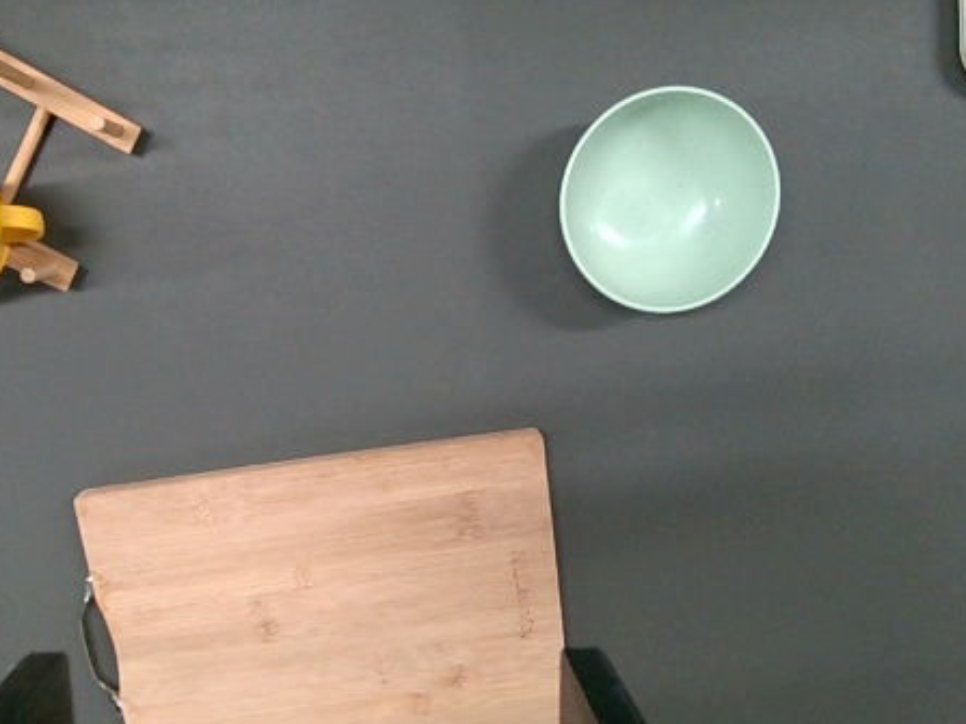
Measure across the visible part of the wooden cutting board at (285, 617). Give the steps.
True size ≈ 32.6 cm
Edge pixels: (113, 641), (556, 581)
Apparent size = √((556 - 113)² + (641 - 581)²) = 447 px
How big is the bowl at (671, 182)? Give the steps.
True size ≈ 13.9 cm
Edge pixels: (669, 87), (669, 312)
Apparent size = 312 - 87 = 225 px
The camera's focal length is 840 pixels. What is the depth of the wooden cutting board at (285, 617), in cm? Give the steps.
Distance = focal length × true size / apparent size = 840 × 32.6 / 447 = 61.3 cm
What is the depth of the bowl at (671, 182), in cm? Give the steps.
Distance = focal length × true size / apparent size = 840 × 13.9 / 225 = 51.9 cm
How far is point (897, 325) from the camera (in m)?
0.580
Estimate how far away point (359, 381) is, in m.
0.587
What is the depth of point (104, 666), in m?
0.627
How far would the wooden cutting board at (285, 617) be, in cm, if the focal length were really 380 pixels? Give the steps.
Distance = focal length × true size / apparent size = 380 × 32.6 / 447 = 27.7 cm
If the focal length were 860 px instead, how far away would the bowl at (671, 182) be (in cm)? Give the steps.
Distance = focal length × true size / apparent size = 860 × 13.9 / 225 = 53.1 cm
